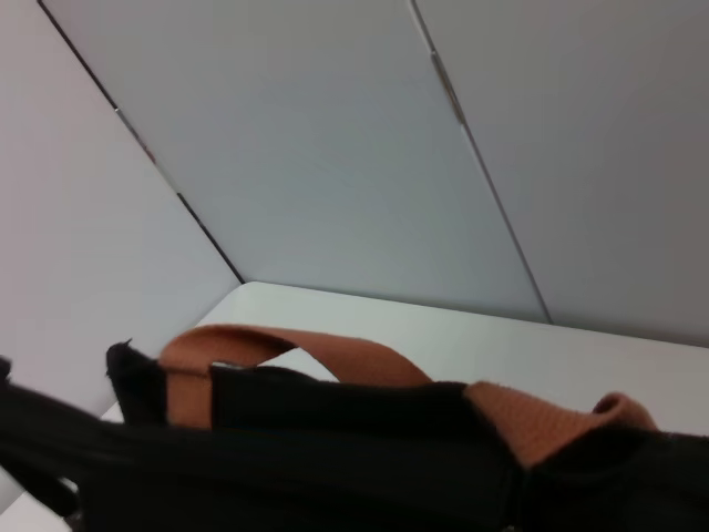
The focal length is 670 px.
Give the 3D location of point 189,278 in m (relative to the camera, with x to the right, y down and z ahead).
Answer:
(-0.198, 0.013, 0.773)

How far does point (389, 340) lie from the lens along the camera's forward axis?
1.867 feet

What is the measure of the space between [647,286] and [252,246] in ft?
1.397

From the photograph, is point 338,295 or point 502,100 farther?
point 338,295

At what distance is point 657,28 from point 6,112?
22.65 inches

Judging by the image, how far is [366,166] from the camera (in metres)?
0.499

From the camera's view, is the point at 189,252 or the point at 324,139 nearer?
the point at 324,139

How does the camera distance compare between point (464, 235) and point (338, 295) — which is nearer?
point (464, 235)

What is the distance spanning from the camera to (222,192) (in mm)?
680

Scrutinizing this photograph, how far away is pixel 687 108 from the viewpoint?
12.49 inches

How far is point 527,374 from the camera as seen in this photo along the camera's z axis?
1.547 ft

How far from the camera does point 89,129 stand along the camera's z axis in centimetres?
68.9

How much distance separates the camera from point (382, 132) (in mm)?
460

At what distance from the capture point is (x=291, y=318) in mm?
665

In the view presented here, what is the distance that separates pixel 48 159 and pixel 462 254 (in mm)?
426

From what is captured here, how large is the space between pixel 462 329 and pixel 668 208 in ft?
0.692

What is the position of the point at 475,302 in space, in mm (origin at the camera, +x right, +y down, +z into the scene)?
(92, 28, 541)

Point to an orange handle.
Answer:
[309,343]
